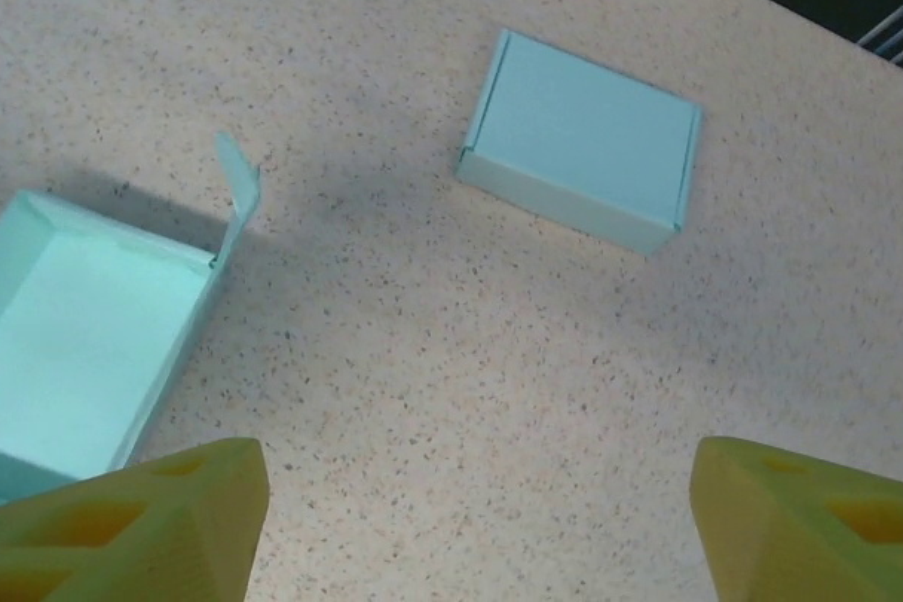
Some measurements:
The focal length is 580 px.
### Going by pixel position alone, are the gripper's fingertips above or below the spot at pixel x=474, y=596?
Above.

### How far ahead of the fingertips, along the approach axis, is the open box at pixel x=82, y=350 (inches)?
7.6 inches forward.

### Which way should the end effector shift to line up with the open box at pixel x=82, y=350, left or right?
Left!

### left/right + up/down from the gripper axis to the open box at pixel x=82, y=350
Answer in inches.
8.6 inches left, 4.7 inches down.

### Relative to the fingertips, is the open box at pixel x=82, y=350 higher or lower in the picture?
Higher.

